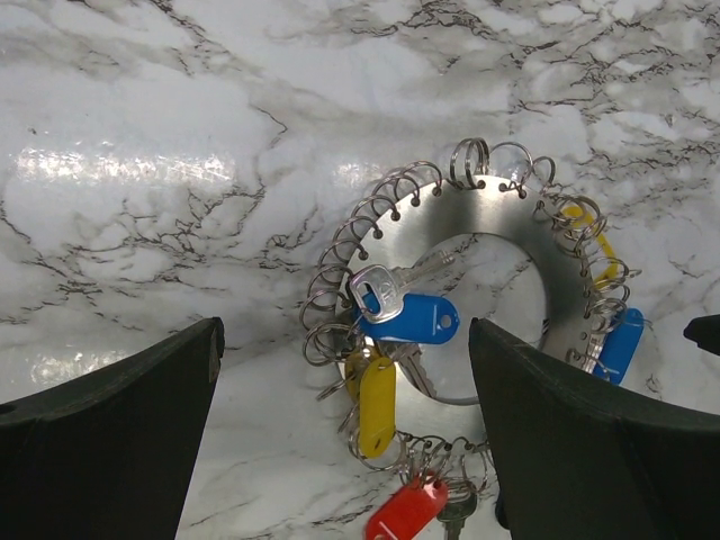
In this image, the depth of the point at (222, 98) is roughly 6.9 in.
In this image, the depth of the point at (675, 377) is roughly 10.3 in.
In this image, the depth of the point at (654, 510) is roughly 2.3 in.
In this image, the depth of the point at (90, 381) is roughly 3.6 in.
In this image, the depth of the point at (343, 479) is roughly 8.3 in.
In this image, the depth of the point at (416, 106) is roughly 7.8 in.
